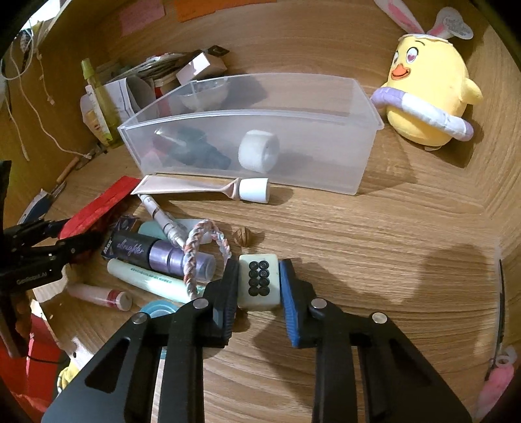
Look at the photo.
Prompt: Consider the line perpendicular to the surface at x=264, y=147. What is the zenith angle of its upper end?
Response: 86 deg

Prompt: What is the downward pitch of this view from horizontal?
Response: 49 deg

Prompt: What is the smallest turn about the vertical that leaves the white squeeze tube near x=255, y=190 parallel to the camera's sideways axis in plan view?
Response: 9 deg

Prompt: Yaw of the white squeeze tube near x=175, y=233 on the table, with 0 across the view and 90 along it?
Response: 44 deg

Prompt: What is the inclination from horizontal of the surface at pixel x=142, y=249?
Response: 9 deg

